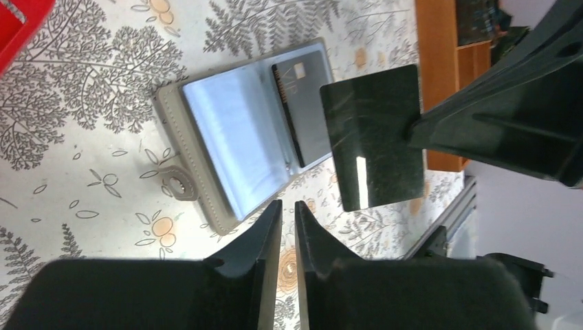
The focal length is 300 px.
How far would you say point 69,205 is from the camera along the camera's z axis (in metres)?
0.15

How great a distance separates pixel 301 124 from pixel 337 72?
0.08 meters

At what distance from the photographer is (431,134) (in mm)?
164

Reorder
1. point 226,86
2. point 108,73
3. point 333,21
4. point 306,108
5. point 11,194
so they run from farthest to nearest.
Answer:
point 333,21 → point 306,108 → point 226,86 → point 108,73 → point 11,194

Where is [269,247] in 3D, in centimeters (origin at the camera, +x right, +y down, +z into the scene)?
(-0.7, 2.5, 9.3)

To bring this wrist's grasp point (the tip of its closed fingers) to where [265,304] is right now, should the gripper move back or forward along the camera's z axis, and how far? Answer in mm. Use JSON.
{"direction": "back", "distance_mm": 65}

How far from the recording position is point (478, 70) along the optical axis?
483mm

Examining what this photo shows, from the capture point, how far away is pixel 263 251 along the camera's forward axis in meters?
0.08

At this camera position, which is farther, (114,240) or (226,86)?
(226,86)

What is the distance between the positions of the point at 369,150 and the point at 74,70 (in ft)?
0.53

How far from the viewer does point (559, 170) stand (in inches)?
6.08

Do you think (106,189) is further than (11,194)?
Yes

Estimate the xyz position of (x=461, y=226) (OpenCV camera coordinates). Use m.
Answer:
(0.350, 0.121, 0.609)

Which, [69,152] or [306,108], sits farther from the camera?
[306,108]

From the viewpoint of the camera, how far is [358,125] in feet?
0.55

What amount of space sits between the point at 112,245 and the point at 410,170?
17.7 cm

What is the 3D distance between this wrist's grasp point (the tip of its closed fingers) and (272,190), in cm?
7.7

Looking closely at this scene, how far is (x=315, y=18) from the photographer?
26.4 cm

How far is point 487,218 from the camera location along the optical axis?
2.214 feet

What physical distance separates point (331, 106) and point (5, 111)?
152mm

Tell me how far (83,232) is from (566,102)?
0.26 metres

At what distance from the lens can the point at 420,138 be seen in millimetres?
165

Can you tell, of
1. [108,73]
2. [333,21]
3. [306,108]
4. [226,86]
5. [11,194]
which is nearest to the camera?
[11,194]

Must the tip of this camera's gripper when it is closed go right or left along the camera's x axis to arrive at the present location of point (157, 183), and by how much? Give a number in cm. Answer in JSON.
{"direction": "left", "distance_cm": 8.0}

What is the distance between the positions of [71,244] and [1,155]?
51mm

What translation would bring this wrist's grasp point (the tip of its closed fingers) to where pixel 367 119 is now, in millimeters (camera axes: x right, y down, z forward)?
(44, -46, 17)

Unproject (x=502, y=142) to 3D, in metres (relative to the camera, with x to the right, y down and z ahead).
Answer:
(0.117, -0.014, 0.163)
